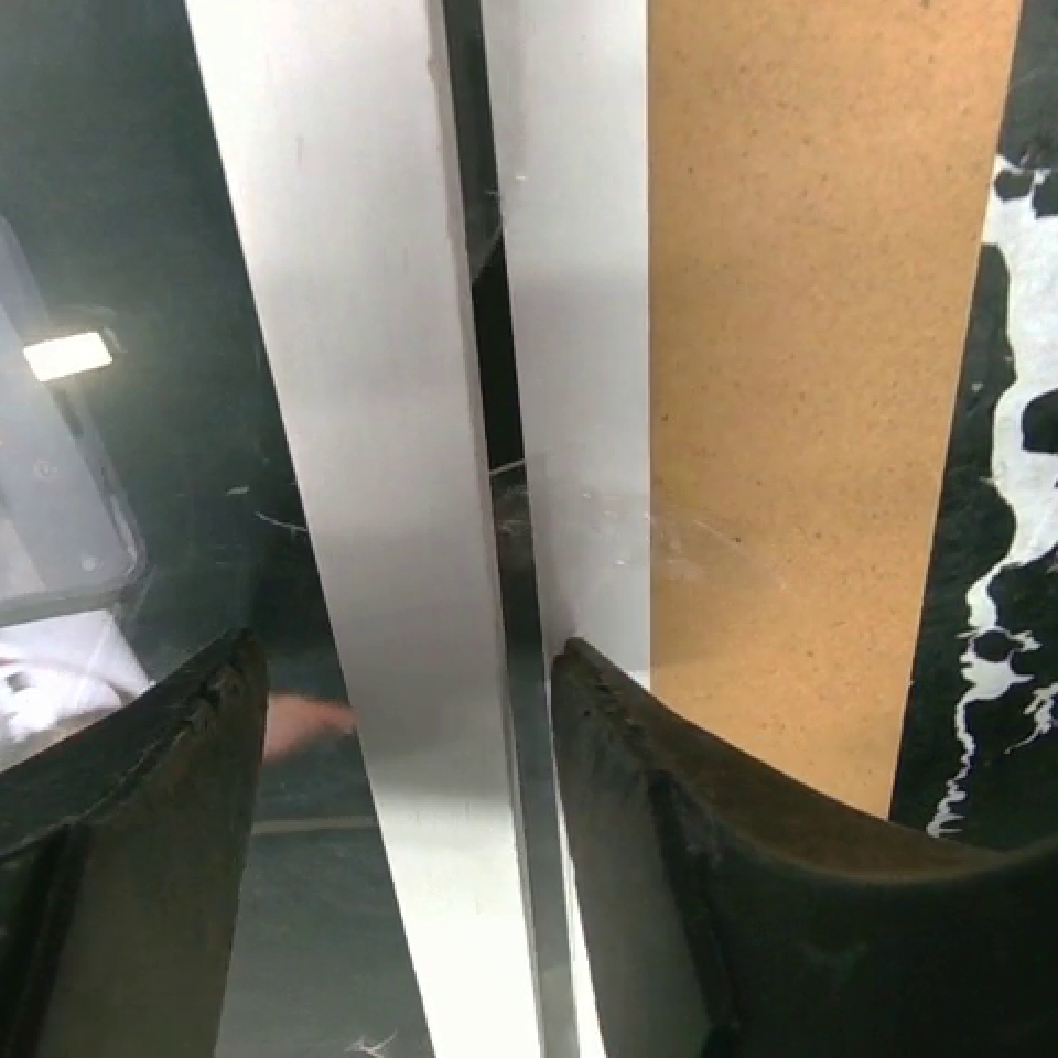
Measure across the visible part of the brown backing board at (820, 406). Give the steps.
Actual span: about 3.9 cm
Opposite edges: (653, 406), (951, 406)
Span in the image = 951 - 653 = 298 px
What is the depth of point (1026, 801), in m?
0.170
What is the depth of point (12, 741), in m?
0.176
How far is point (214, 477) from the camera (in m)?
0.139
